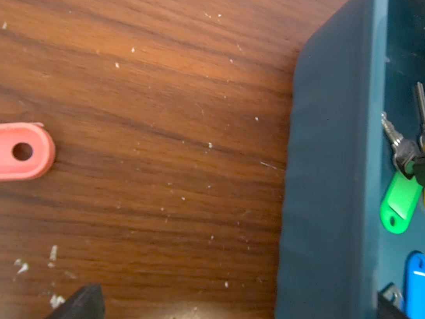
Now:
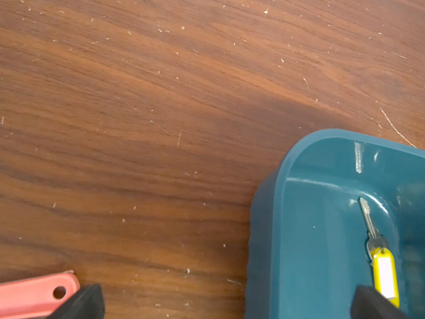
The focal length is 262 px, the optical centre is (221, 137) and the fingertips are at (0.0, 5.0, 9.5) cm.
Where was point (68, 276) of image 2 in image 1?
[36, 129]
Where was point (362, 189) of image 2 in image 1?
[421, 70]
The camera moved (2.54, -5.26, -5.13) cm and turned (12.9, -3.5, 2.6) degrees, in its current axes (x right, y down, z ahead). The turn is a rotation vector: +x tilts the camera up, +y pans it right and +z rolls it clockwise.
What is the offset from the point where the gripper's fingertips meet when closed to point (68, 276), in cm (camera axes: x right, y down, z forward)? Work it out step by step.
Match in image 1: (36, 129)
Lens distortion: small, but non-square pixels can throw off triangulation
Estimated depth ≈ 15.0 cm
Right of the camera ≈ -8.8 cm
Down from the camera ≈ 7.4 cm
From the fingertips = (right, down, depth) − fingertips = (-8.8, 7.4, 15.0) − (0.0, 5.0, 9.5) = (-8.8, 2.4, 5.5) cm
Between the fingers? no
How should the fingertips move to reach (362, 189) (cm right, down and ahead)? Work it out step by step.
Match in image 1: (421, 70)
Lens distortion: small
Without the rotation = (421, 70) rotated by (-12.9, 3.5, -2.6) degrees = (438, 119)
Parallax in x = 438 − 362 = 76 px
Pixels from centre = 438 − 221 = 217 px
Depth = (focal length × move right − pixels from centre × move ahead) ÷ parallax = (262 × 2.54 − 217 × (-5.13)) ÷ 76 = (665.48 − (-1113.21)) ÷ 76 = 1778.69 ÷ 76 = 23.4 cm
Right of the camera ≈ 12.6 cm
Down from the camera ≈ 4.3 cm
From the fingertips = (right, down, depth) − fingertips = (12.6, 4.3, 23.4) − (0.0, 5.0, 9.5) = (12.6, -0.7, 13.9) cm
Between the fingers? no
